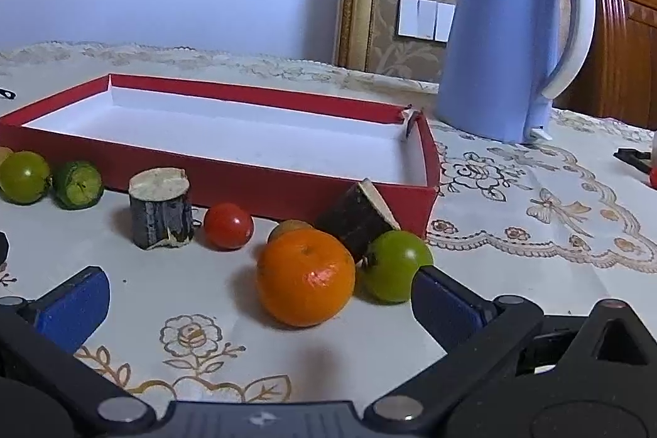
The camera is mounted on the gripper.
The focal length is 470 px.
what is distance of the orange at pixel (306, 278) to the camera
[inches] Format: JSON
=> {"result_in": 7.3}
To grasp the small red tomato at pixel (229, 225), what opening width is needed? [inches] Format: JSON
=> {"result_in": 1.1}
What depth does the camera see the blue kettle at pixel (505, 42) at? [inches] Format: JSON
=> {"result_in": 17.9}
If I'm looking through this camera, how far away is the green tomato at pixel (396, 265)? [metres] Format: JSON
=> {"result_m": 0.203}
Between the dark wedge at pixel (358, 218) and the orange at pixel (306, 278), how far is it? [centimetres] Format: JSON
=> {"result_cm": 5.3}
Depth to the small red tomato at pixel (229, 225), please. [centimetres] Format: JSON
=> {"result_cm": 24.4}
